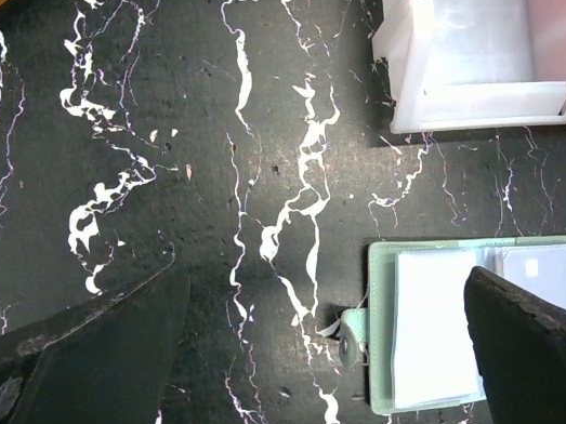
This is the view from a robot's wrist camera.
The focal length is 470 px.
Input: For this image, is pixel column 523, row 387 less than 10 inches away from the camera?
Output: yes
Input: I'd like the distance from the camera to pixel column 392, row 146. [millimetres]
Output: Somewhere near 290 millimetres.
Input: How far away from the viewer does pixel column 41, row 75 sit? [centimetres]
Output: Looks like 27.9 centimetres.
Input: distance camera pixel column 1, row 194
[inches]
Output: Depth: 10.9 inches.
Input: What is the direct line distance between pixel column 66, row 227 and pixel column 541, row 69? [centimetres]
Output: Roughly 30.7 centimetres.
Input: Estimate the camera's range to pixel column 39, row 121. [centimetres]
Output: It's about 27.9 centimetres away.
